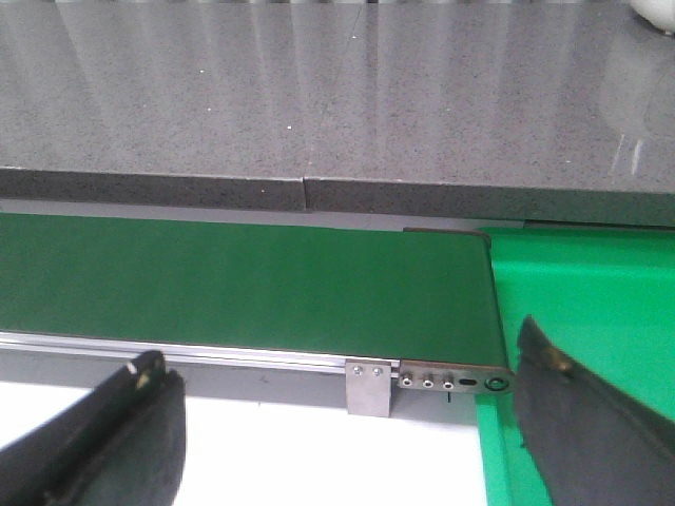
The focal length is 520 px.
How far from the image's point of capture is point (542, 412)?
0.10 metres

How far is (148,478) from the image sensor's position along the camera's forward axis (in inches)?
3.92

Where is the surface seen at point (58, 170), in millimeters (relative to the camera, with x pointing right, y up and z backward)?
(-293, 75, -556)

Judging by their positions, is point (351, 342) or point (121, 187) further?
point (121, 187)

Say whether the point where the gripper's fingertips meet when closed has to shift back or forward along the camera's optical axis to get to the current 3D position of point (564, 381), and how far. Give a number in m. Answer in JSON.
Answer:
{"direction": "back", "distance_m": 0.024}

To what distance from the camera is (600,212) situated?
50.4cm

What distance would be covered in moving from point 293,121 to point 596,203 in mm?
345

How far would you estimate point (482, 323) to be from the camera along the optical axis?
0.40 m

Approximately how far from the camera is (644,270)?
0.53 m

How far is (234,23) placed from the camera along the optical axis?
0.95 metres

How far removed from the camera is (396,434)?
406 mm

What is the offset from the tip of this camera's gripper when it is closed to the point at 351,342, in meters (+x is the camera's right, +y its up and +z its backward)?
(0.010, -0.044, -0.272)

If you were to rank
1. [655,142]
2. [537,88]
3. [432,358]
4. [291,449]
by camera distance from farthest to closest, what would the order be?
[537,88] → [655,142] → [291,449] → [432,358]

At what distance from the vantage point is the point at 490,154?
55.2 cm

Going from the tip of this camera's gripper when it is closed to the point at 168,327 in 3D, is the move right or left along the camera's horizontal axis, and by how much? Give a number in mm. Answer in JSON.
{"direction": "left", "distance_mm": 132}

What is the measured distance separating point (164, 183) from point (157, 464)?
478 millimetres

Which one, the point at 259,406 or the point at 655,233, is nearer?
the point at 259,406

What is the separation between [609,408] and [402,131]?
54.3 centimetres

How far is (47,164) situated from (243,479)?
1.300ft

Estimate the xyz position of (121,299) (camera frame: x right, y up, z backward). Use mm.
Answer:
(-175, -49, -430)

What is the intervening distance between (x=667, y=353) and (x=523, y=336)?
15.74 inches

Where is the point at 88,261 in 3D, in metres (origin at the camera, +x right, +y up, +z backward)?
(-0.220, -0.019, -0.467)

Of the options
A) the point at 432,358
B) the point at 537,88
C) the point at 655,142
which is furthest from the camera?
the point at 537,88

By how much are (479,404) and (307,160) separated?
0.981ft

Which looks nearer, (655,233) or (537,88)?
(655,233)

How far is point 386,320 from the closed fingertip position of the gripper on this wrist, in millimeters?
291

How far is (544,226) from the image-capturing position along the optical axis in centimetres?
53.4
